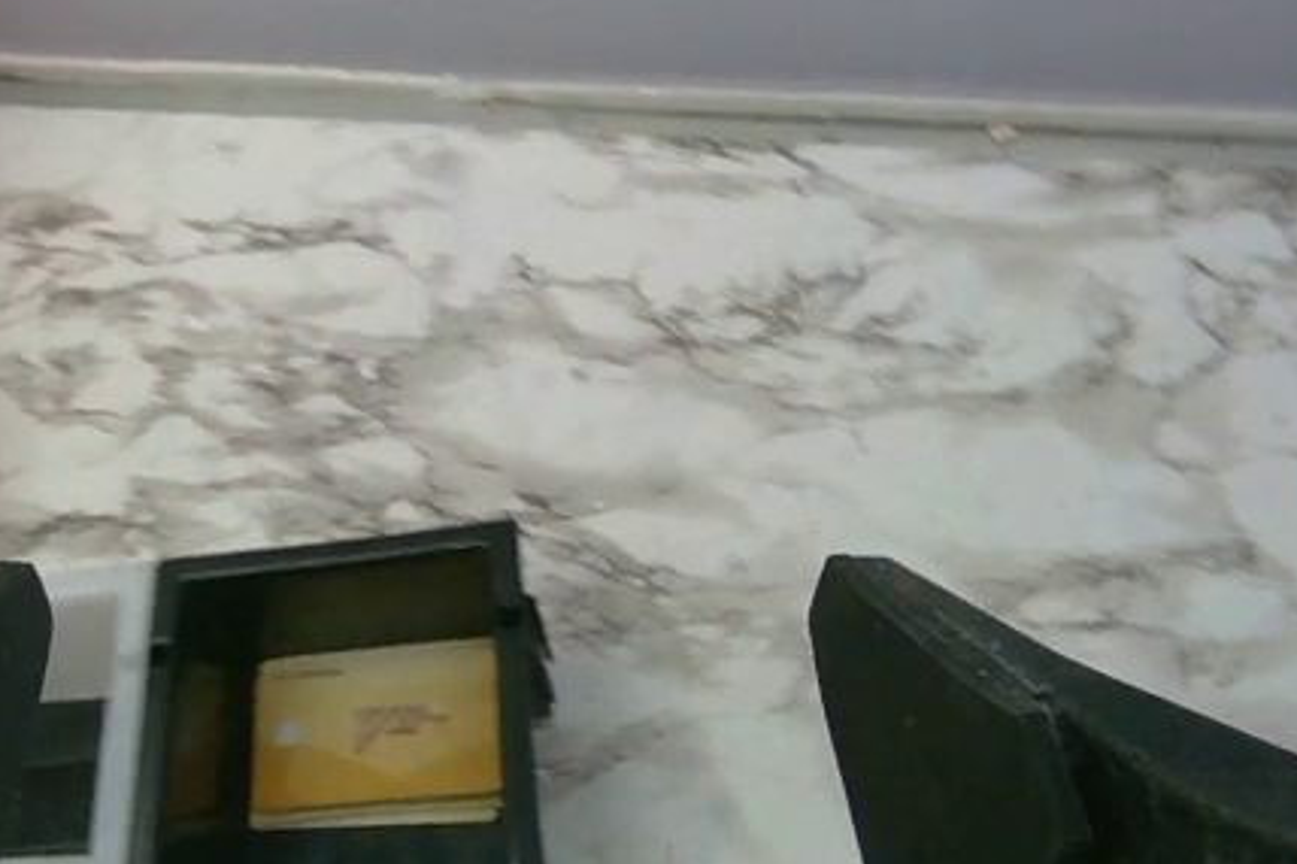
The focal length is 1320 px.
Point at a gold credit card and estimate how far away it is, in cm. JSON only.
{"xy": [380, 716], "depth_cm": 45.4}
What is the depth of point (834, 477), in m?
0.49
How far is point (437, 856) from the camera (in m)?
0.44
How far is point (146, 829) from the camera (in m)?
0.38
